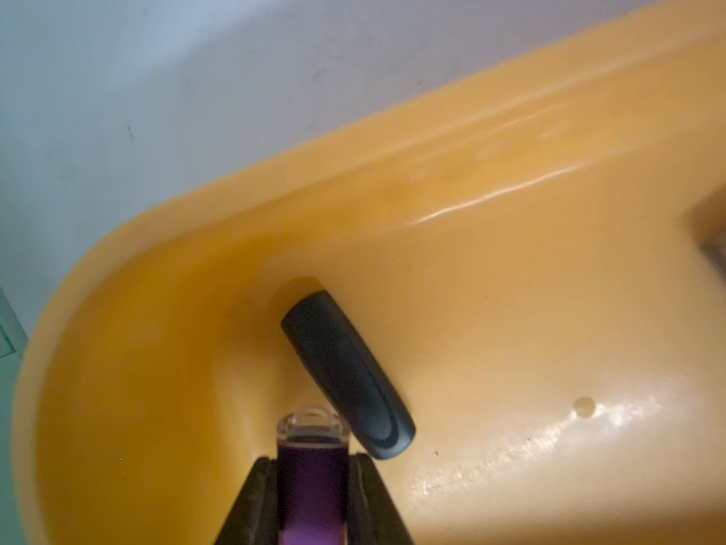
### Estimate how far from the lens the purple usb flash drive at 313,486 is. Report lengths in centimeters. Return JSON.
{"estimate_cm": 8.1}

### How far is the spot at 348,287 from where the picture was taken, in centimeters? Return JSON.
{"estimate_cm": 11.8}

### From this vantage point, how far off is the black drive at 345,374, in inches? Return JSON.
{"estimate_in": 4.5}

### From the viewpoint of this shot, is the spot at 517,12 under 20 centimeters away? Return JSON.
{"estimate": true}

